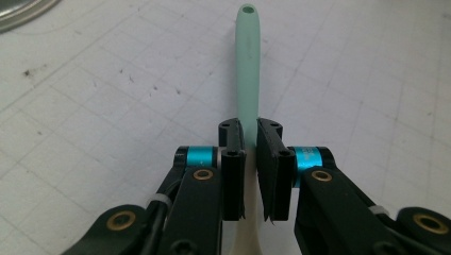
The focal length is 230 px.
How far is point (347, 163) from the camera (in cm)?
13.1
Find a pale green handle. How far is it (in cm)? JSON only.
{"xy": [246, 32], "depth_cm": 14.2}
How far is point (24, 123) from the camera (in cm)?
12.3
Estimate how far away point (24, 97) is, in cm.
13.0
